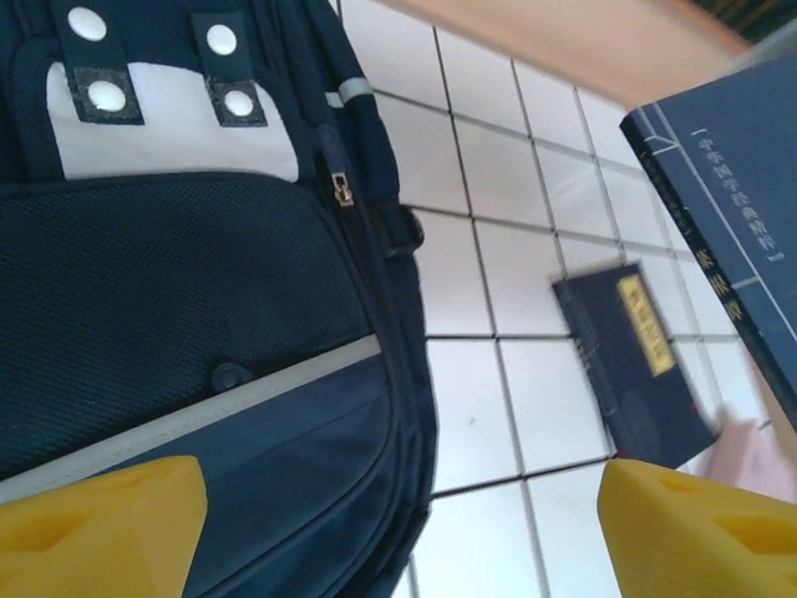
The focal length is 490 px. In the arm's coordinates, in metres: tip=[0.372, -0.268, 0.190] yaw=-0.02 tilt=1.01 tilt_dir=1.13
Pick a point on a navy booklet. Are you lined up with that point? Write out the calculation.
Navy booklet: pixel (654, 422)
Spot straight below the gripper: (229, 499)
Gap right in the picture: about 0.368 m
Gap up in the picture: about 0.070 m
Picture right, in the arm's axes = (cos(yaw), sin(yaw)) = (cos(-0.02), sin(-0.02)) = (1.000, -0.020)
Picture up, in the arm's axes = (-sin(yaw), cos(yaw)) = (0.020, 1.000)
Move = gap right * picture right + gap up * picture up = 0.368 * (1.000, -0.020) + 0.070 * (0.020, 1.000) = (0.369, 0.063) m
Target = tip + move = (0.372, -0.268) + (0.369, 0.063) = (0.741, -0.205) m
Length of the move = sqrt(0.369^2 + 0.063^2) = 0.374 m
Lined up (within 0.02 m)? 0.374 >= 0.02, so no
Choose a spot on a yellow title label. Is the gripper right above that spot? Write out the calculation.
Yellow title label: pixel (649, 329)
Spot straight below the gripper: (229, 499)
Gap right in the picture: about 0.384 m
Gap up in the picture: about 0.159 m
Picture right, in the arm's axes = (cos(yaw), sin(yaw)) = (cos(-0.02), sin(-0.02)) = (1.000, -0.020)
Picture up, in the arm's axes = (-sin(yaw), cos(yaw)) = (0.020, 1.000)
Move = gap right * picture right + gap up * picture up = 0.384 * (1.000, -0.020) + 0.159 * (0.020, 1.000) = (0.387, 0.151) m
Target = tip + move = (0.372, -0.268) + (0.387, 0.151) = (0.759, -0.117) m
Length of the move = sqrt(0.387^2 + 0.151^2) = 0.415 m
Lined up (within 0.02 m)? 0.415 >= 0.02, so no
